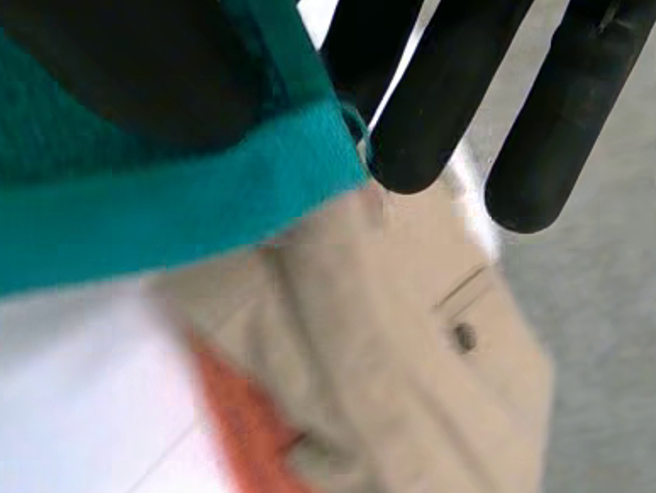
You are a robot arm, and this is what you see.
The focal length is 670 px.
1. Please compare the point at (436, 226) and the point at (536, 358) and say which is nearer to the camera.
The point at (436, 226)
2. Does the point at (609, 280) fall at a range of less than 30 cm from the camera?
No
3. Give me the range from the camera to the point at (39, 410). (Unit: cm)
26.4 cm
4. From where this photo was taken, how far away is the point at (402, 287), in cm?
27.1 cm
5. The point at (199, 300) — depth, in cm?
28.8 cm
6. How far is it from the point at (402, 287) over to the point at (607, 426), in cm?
58.9 cm
